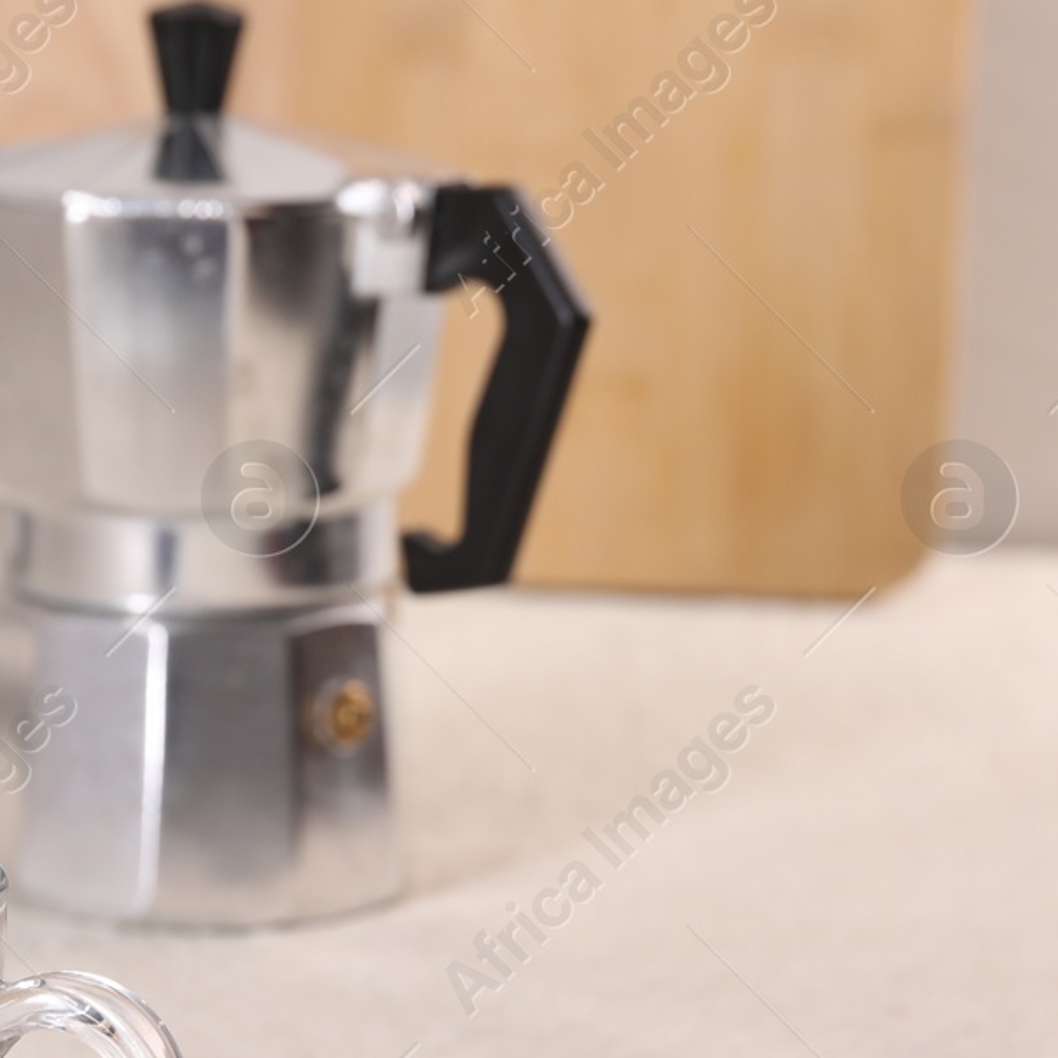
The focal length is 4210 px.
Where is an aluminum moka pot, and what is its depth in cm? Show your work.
Location: (226, 488)
Opposite edges: (184, 915), (233, 18)
Apparent size = sqrt((233 - 184)^2 + (915 - 18)^2) = 898 px
Physical size: about 17.7 cm
Depth = focal length * physical size / apparent size = 4210 * 17.7 / 898 = 83.0 cm
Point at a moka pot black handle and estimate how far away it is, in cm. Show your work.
Location: (511, 383)
Opposite edges: (485, 586), (516, 187)
Apparent size = sqrt((516 - 485)^2 + (586 - 187)^2) = 400 px
Physical size: about 7.8 cm
Depth = focal length * physical size / apparent size = 4210 * 7.8 / 400 = 82.1 cm
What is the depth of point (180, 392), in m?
0.811
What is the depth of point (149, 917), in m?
0.847
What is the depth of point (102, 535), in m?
0.844
